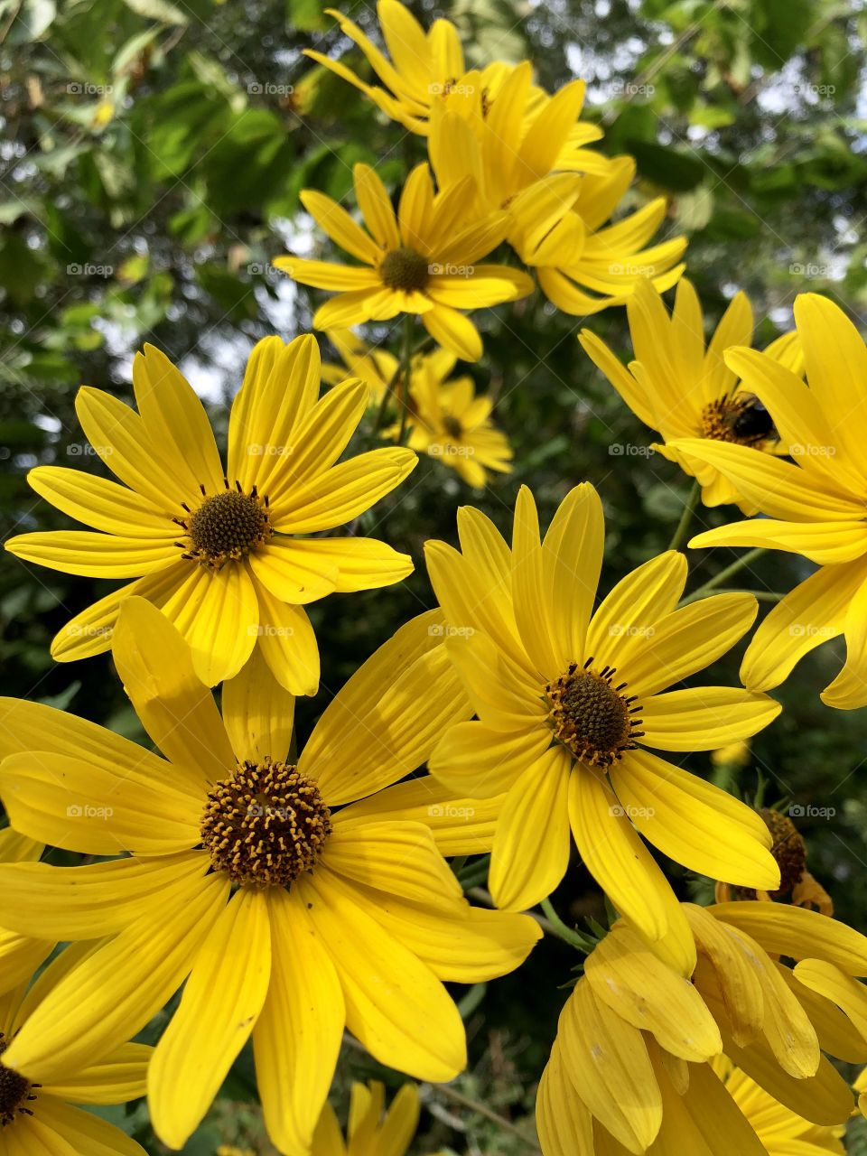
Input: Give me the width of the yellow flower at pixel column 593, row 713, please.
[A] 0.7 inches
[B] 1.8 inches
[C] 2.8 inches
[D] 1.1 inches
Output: C
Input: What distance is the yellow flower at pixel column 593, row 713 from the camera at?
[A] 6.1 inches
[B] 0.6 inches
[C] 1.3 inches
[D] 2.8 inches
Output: A
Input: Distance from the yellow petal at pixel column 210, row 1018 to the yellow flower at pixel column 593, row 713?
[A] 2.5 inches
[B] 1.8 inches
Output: A
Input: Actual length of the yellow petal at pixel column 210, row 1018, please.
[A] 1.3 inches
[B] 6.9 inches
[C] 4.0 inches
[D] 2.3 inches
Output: A
